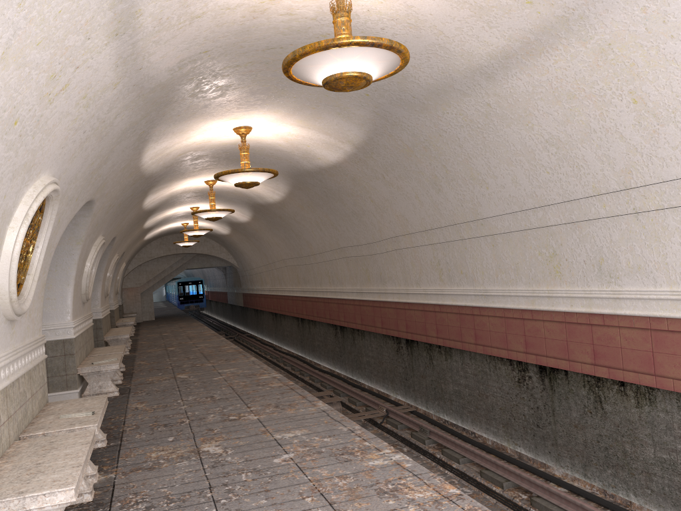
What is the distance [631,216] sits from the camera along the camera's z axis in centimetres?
556

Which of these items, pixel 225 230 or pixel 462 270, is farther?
pixel 225 230

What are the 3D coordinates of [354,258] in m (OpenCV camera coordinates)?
(0.30, 0.07, 13.02)

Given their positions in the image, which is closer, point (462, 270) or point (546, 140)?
point (546, 140)

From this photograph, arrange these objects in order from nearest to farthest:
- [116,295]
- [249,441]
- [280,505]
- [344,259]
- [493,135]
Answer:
1. [280,505]
2. [249,441]
3. [493,135]
4. [344,259]
5. [116,295]

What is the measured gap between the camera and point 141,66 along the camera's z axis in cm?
497

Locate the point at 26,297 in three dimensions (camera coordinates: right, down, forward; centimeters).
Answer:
(-272, 36, 511)

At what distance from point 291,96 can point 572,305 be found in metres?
4.36

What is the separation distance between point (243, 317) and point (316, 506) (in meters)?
26.5

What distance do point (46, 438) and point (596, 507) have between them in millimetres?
5335

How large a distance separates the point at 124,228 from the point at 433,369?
319 inches

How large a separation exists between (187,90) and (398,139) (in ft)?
9.74

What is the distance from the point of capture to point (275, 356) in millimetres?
19152

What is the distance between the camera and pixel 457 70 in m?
6.03

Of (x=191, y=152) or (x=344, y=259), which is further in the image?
(x=344, y=259)

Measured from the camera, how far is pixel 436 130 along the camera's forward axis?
7.33 meters

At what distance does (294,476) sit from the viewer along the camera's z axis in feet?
15.8

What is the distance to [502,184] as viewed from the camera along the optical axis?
23.3ft

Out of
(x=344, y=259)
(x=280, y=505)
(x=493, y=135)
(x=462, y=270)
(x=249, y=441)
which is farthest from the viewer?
(x=344, y=259)

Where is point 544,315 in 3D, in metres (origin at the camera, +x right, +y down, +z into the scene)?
(2.45, 0.72, 7.05)

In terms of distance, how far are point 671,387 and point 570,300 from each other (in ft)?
4.75

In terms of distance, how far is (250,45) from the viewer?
588 centimetres

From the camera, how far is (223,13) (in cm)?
490
